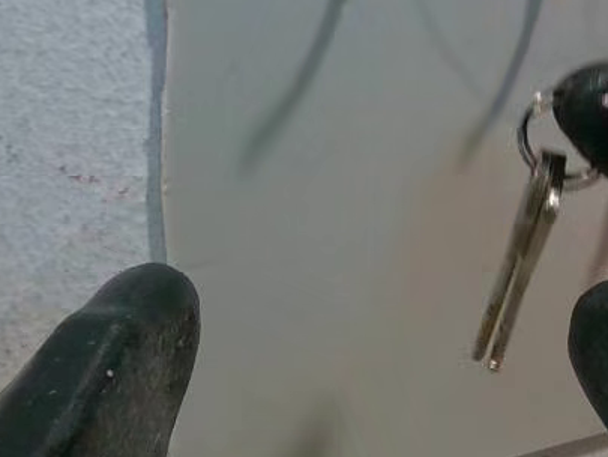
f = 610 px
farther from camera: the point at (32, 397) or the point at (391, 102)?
the point at (391, 102)
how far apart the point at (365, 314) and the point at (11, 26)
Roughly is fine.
about 11 cm
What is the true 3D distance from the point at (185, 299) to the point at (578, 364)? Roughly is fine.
about 6 cm
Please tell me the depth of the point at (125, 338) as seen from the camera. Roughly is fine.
about 7 cm
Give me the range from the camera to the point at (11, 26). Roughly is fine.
about 13 cm
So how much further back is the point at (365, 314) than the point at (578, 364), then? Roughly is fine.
about 8 cm
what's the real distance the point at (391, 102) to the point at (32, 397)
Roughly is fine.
about 12 cm
